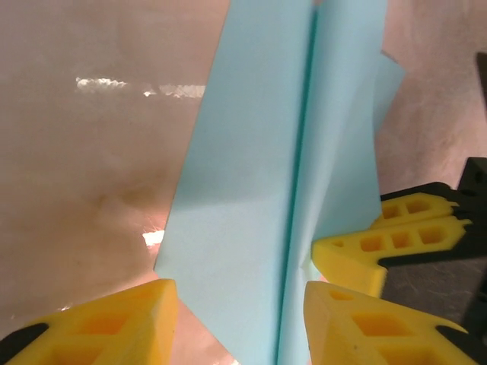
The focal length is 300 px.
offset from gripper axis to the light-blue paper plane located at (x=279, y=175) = right 0.015 meters, up 0.023 meters
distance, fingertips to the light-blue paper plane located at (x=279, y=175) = 0.049 meters
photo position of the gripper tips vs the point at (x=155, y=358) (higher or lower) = higher
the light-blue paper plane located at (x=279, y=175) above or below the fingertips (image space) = above
